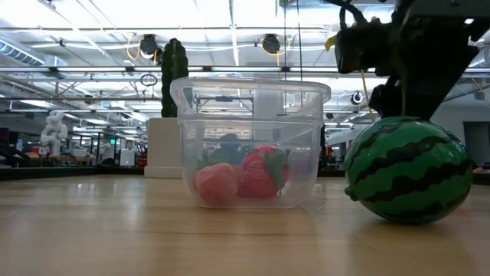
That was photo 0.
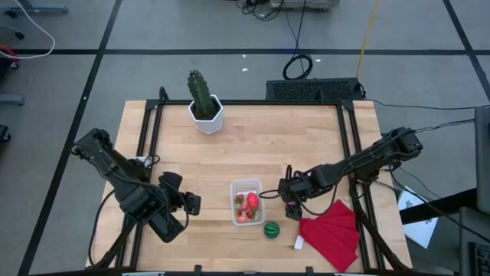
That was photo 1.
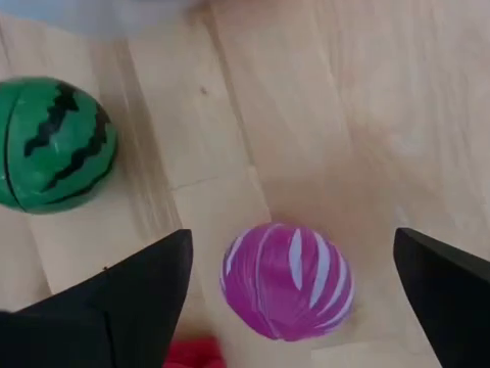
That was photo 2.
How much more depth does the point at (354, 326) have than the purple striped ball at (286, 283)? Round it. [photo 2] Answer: Roughly 4 centimetres.
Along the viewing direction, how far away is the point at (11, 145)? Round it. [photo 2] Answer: Roughly 13 centimetres.
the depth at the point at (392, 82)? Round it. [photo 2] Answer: Roughly 14 centimetres.
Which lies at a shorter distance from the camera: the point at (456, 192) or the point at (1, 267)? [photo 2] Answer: The point at (456, 192).
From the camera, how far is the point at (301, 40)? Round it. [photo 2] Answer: Roughly 15 centimetres.
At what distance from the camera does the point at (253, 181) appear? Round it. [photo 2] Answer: Roughly 16 centimetres.
